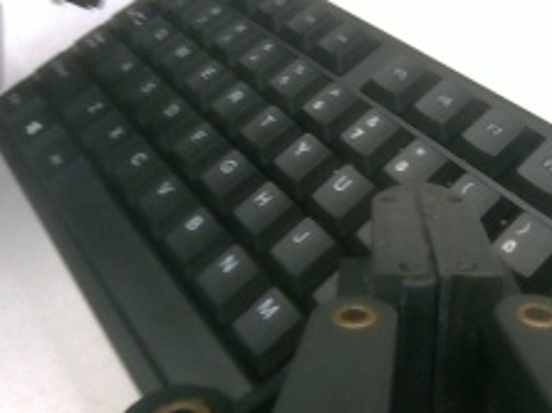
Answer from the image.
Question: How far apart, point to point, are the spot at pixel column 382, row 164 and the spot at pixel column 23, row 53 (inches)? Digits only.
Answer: 8.3

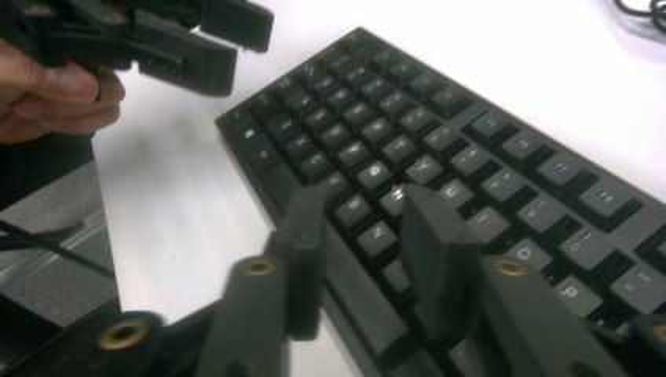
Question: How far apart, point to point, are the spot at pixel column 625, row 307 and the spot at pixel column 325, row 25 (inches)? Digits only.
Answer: 11.1

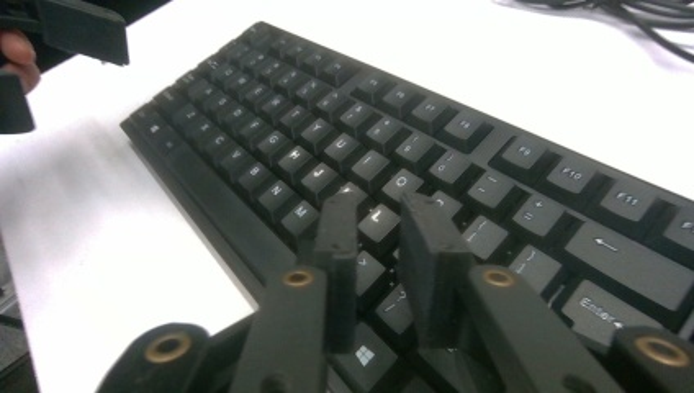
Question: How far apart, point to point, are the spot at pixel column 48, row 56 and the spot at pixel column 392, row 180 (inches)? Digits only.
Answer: 16.7

